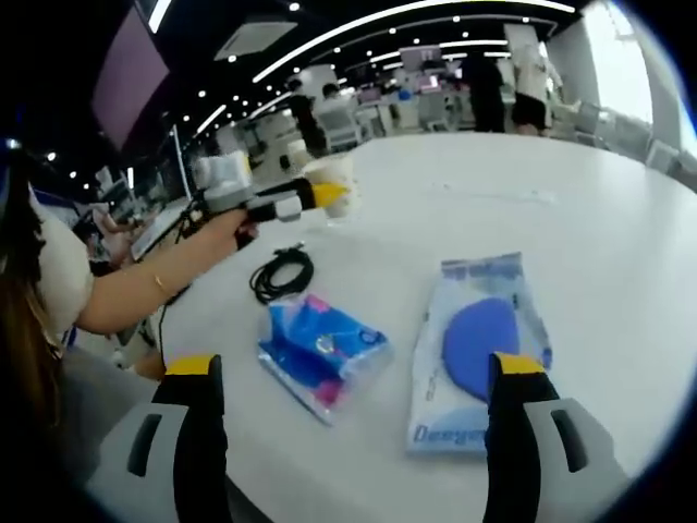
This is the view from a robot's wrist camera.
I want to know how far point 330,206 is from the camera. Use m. Approx. 0.322 meters.
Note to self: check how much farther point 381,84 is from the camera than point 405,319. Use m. Approx. 2.477 meters.
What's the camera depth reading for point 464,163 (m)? Approx. 0.527 meters.
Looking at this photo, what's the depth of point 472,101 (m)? Approx. 2.018 meters.
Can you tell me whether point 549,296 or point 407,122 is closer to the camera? Point 549,296.
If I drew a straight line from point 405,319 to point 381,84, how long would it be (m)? Approx. 3.643 meters.
